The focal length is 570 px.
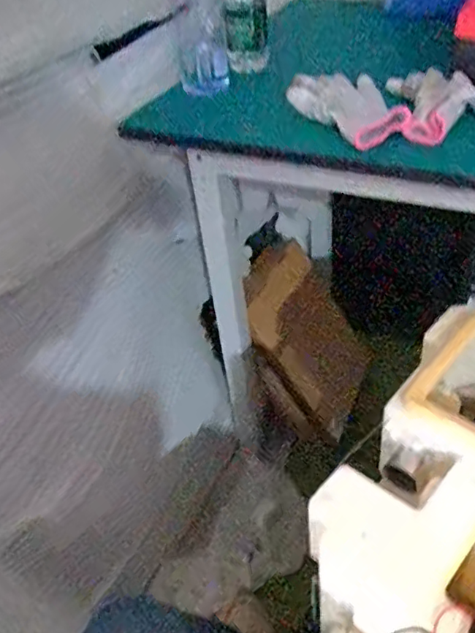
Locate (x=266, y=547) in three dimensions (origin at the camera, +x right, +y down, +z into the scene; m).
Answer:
(0.051, 0.402, 0.981)

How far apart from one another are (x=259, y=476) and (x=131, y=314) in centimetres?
50.0

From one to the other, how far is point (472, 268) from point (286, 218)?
42.9 cm

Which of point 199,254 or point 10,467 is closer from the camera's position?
point 10,467

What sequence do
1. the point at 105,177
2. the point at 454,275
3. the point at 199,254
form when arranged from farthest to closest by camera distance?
the point at 454,275
the point at 199,254
the point at 105,177

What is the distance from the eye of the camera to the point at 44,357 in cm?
66.6

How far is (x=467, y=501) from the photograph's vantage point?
45.3cm

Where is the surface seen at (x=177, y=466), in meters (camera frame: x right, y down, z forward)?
(-0.092, 0.234, 0.884)

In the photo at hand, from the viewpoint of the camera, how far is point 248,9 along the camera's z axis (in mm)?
780

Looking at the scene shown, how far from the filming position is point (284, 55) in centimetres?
85.6

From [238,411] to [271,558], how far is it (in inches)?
10.61

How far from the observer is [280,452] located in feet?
3.76

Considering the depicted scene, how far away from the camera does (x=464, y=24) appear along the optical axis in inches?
25.92

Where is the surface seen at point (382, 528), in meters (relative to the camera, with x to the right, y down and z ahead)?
(0.113, 0.164, 0.433)

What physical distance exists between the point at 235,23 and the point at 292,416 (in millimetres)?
702

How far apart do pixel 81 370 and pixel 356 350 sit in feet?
2.15

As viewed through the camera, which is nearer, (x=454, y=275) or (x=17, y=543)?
(x=17, y=543)

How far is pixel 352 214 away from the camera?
1.17m

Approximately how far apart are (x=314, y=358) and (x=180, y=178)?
1.710 feet

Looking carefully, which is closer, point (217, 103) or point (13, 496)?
point (13, 496)

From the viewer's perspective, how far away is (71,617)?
0.65 m

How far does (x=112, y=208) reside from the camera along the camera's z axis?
2.468 feet

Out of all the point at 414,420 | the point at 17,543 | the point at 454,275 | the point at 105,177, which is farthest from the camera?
the point at 454,275
